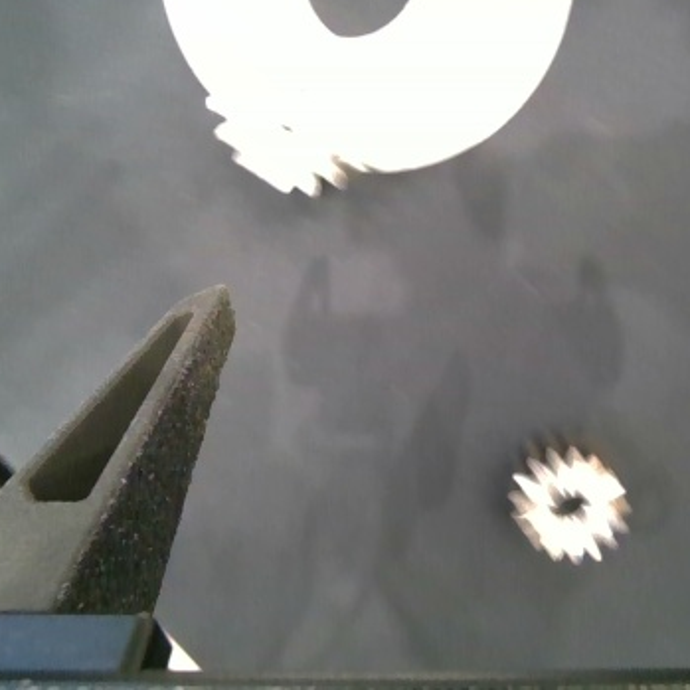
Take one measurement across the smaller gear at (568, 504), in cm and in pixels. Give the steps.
Real size: about 4.1 cm
Opposite edges: (534, 544), (604, 465)
Size in pixels = sqrt((604 - 534)^2 + (544 - 465)^2) = 106 px
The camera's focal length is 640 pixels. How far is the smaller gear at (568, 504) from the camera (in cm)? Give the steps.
Depth = focal length * real size / size in pixels = 640 * 4.1 / 106 = 24.8 cm
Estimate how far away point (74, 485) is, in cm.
8.4
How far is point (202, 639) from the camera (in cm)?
29.7
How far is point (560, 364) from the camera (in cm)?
25.7
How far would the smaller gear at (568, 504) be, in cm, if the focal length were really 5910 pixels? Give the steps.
Depth = focal length * real size / size in pixels = 5910 * 4.1 / 106 = 228.6 cm
